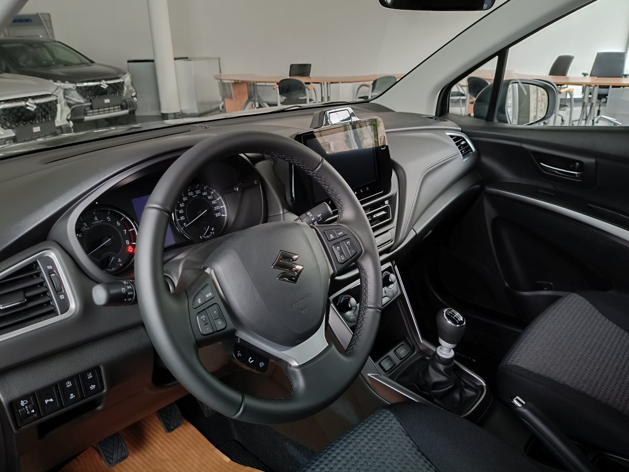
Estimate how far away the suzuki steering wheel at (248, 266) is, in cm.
62.1
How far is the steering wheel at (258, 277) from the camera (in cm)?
62.1
